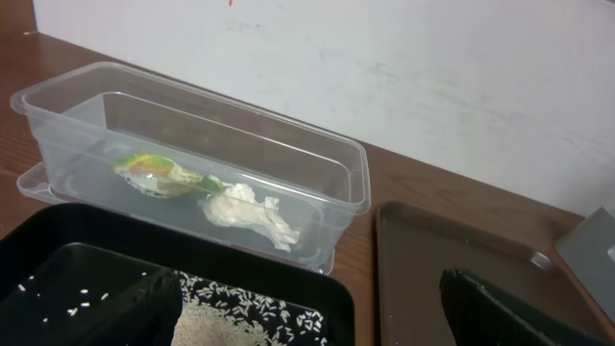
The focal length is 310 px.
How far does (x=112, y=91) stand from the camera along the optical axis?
1.172 ft

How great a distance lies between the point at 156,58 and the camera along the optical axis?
0.583 metres

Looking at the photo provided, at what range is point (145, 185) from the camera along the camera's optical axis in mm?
292

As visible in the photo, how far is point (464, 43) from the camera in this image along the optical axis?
0.530 m

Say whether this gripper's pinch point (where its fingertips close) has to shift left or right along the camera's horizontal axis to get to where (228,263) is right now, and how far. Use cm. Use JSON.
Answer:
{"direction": "left", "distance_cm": 7.2}

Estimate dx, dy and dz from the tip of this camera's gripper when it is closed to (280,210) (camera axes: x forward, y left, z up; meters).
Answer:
(0.196, 0.027, 0.000)

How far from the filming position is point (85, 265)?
26.1cm

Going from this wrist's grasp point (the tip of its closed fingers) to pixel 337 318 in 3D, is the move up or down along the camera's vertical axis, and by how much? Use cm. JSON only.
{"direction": "down", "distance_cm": 9.7}

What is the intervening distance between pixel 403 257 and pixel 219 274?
0.224m

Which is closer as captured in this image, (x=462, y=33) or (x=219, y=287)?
(x=219, y=287)

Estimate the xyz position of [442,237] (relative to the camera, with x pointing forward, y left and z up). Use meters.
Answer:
(0.444, -0.189, -0.092)

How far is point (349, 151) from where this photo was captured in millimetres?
378

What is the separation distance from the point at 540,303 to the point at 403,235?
0.191 m

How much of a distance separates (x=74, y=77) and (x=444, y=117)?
0.573 m

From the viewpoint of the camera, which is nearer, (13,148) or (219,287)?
(219,287)

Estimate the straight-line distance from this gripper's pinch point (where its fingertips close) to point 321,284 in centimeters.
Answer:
19.8

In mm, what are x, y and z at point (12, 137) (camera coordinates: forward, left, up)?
(349, 337, 40)

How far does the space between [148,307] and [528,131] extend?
70.4 cm

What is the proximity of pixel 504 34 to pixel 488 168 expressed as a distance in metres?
0.261

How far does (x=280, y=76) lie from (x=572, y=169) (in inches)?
24.40

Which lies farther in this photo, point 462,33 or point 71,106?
point 462,33

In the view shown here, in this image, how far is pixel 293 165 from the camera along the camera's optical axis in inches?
16.10

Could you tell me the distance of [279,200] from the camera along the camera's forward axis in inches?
11.18

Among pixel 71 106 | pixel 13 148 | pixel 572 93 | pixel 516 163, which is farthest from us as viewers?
pixel 516 163

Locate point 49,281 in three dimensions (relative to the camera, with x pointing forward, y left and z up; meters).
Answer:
(0.243, 0.205, -0.085)

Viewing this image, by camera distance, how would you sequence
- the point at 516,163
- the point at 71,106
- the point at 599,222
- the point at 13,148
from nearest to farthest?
the point at 71,106 < the point at 13,148 < the point at 599,222 < the point at 516,163

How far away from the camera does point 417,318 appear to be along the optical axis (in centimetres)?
32.2
